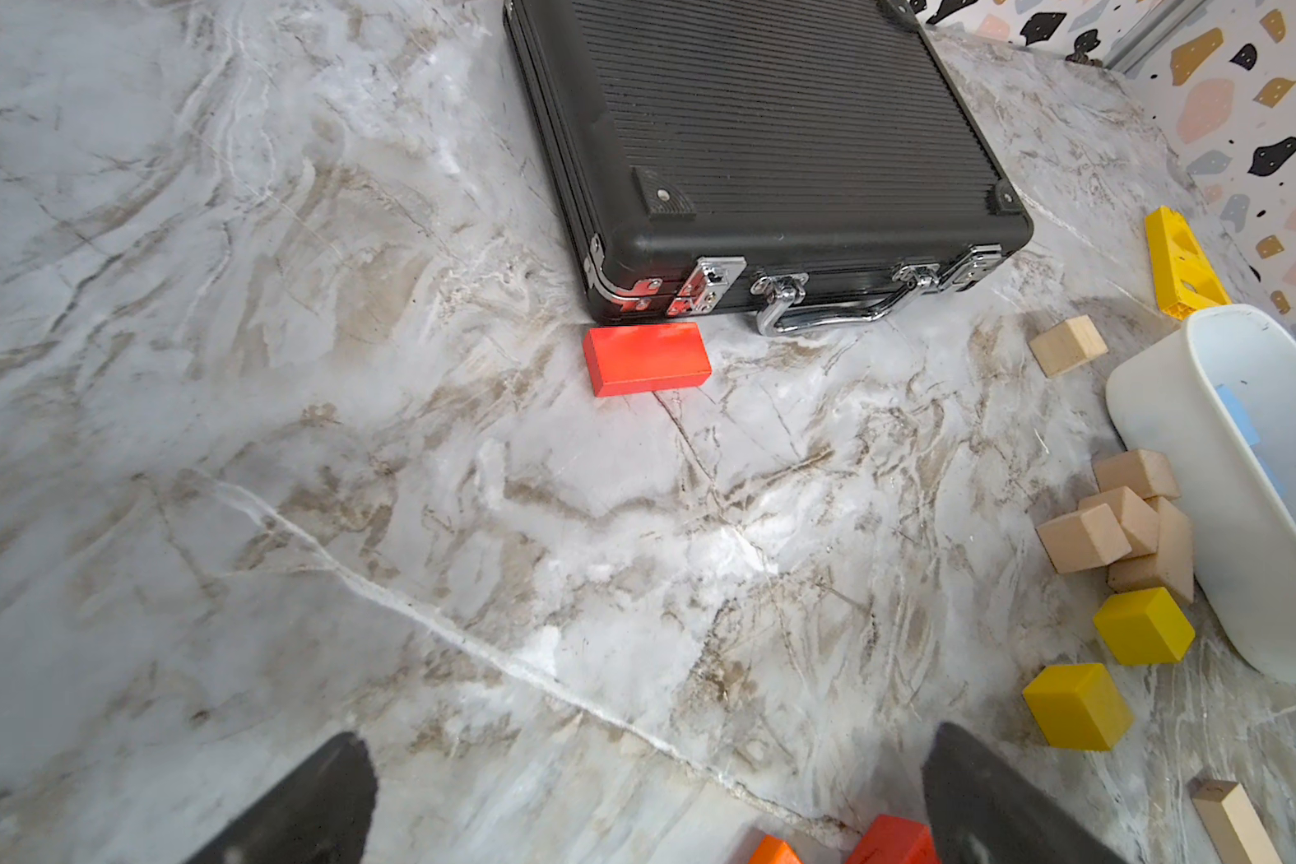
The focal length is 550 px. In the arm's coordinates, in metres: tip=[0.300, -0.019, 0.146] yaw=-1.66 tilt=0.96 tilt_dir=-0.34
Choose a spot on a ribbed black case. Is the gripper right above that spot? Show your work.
Ribbed black case: at (759, 132)
Where the gripper would land: (528, 740)
Error right in the image ≈ 0.085 m
Error up in the image ≈ 0.267 m
Image right, in the arm's axes = (cos(yaw), sin(yaw)) = (cos(-1.66), sin(-1.66)) = (-0.089, -0.996)
Image up, in the arm's axes = (-sin(yaw), cos(yaw)) = (0.996, -0.089)
Move = error right × image right + error up × image up = 0.085 × (-0.089, -0.996) + 0.267 × (0.996, -0.089) = (0.258, -0.108) m
New position = tip + move = (0.300, -0.019) + (0.258, -0.108) = (0.558, -0.127) m
Length of the move = √(0.258² + (-0.108)²) = 0.280 m
Lined up (within 0.02 m)? 0.280 ≥ 0.02, so no
